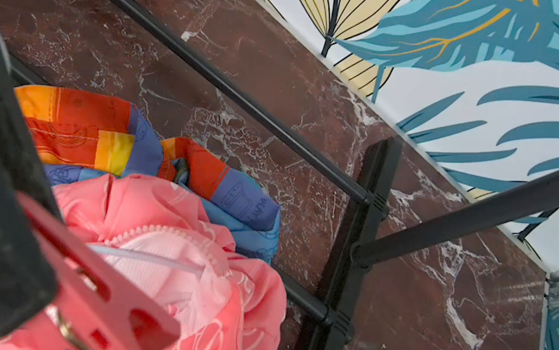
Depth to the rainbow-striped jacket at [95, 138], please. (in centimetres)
28.0 cm

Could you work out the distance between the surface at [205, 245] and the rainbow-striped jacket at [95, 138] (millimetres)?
121 mm

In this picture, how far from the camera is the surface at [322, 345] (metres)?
0.418 m

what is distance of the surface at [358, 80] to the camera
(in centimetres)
67.9 cm

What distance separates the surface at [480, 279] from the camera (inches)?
24.6 in

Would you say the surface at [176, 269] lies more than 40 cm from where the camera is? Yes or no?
no

